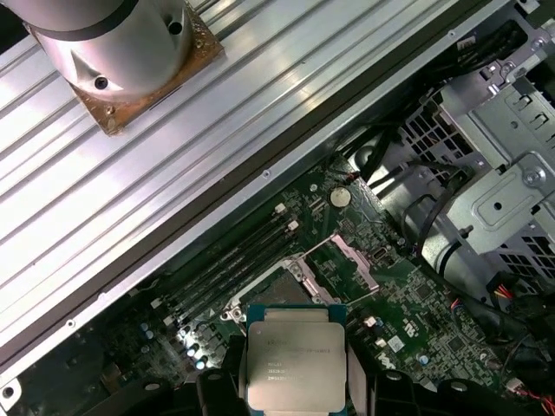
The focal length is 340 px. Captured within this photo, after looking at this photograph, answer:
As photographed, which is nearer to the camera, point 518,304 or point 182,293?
point 518,304

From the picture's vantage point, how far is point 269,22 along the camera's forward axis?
385mm

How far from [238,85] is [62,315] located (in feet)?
0.936

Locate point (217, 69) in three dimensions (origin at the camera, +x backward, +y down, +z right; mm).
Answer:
(-379, -158, -67)

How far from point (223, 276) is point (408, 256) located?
0.183 meters

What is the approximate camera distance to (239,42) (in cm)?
38.2

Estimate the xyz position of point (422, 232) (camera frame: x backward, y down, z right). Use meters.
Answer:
(-0.289, 0.017, 0.122)

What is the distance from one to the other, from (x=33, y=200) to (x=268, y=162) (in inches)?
12.48

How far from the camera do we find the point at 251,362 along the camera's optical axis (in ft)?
0.474

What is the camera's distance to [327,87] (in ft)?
1.237

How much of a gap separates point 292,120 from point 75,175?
24.6cm

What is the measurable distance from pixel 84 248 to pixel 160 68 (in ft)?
0.674

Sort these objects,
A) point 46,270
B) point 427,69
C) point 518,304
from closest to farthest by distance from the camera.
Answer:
1. point 518,304
2. point 427,69
3. point 46,270

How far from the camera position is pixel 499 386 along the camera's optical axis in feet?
1.068

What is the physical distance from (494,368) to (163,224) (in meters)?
0.336

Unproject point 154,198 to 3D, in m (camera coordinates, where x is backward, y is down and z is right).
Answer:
(-0.370, -0.015, -0.133)

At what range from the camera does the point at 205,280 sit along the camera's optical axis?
33.5 cm

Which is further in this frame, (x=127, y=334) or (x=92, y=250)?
(x=92, y=250)

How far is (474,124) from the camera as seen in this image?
26.6cm

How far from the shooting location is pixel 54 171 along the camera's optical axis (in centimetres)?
37.4

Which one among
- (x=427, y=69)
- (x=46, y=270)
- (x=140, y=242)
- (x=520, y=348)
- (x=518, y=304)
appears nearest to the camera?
(x=140, y=242)

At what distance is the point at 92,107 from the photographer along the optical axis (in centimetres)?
36.6

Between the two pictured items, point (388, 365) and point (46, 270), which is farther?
point (46, 270)
